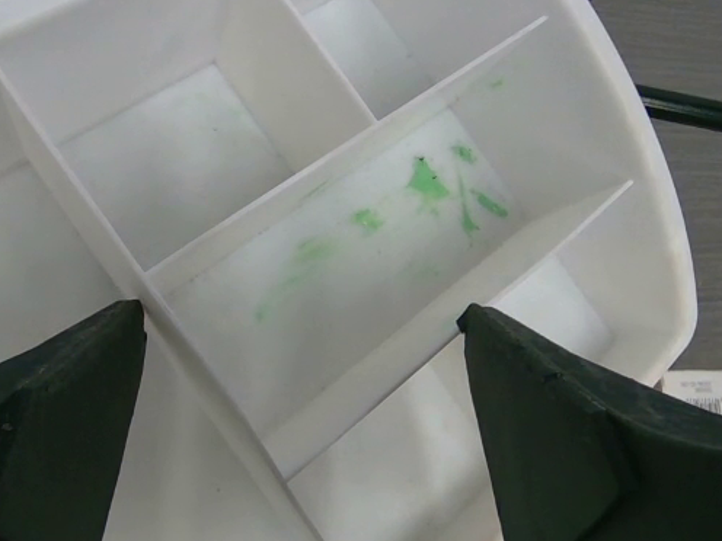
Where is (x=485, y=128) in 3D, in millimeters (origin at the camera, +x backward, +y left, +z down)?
(-201, -39, -45)

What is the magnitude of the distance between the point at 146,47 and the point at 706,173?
502mm

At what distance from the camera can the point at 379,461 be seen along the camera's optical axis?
0.599 ft

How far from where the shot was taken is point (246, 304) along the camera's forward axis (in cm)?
17.3

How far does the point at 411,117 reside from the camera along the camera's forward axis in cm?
18.0

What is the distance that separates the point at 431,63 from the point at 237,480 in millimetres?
142

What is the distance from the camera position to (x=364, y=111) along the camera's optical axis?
160 millimetres

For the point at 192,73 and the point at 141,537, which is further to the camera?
the point at 192,73

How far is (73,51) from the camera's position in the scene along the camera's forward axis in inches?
5.70

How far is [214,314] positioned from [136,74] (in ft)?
0.230

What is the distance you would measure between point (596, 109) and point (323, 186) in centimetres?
7.8

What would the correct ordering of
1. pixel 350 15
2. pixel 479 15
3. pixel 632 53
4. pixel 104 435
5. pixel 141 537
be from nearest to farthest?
pixel 104 435 → pixel 141 537 → pixel 479 15 → pixel 350 15 → pixel 632 53

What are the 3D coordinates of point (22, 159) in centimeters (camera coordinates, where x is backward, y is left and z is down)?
(-16.6, 9.4, -3.1)

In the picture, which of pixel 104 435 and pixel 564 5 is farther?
pixel 564 5

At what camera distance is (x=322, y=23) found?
20.3 cm

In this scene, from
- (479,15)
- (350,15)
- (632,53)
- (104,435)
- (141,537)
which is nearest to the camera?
(104,435)

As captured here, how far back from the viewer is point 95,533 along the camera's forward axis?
0.376ft

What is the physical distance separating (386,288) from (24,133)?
0.347 feet

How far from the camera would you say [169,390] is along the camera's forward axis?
169 mm

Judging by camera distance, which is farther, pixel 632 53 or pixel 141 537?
pixel 632 53

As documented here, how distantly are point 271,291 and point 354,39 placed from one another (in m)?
0.090

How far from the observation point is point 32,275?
165 millimetres

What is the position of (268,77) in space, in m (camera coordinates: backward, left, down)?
(-0.176, 0.026, -0.055)
